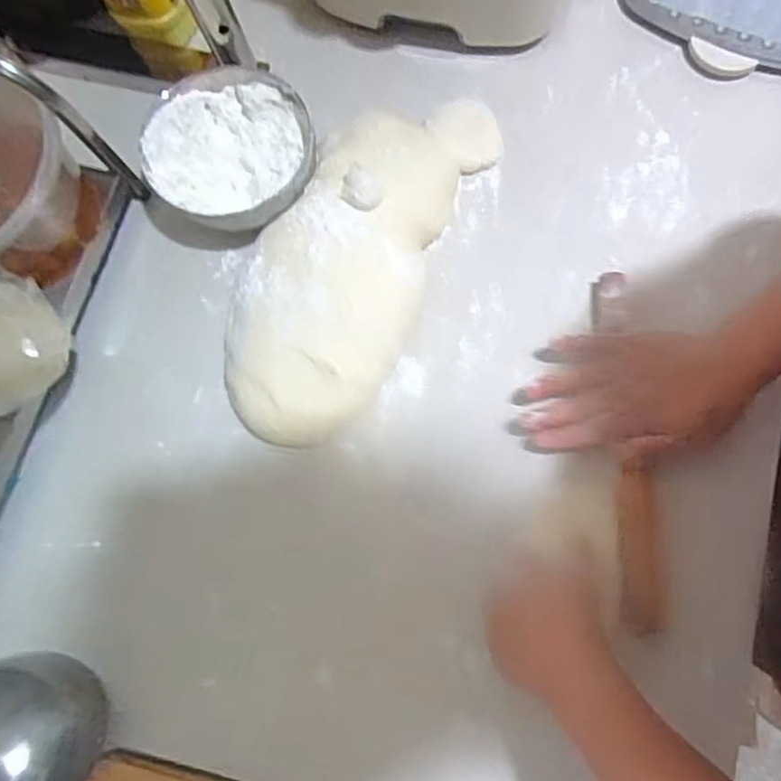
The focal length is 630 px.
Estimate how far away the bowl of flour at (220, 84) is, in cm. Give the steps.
Opposite edges: (142, 140), (315, 140)
Physical size ≈ 15.0 cm
Size in the image = 315 − 142 = 173 px
Distance from the camera = focal length × physical size / size in the image = 630 × 15.0 / 173 = 54.6 cm
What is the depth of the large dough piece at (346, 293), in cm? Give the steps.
Opposite edges: (456, 100), (282, 446)
Physical size ≈ 32.1 cm
Size in the image = √((456 − 282)² + (446 − 100)²) = 387 px
Distance from the camera = focal length × physical size / size in the image = 630 × 32.1 / 387 = 52.3 cm
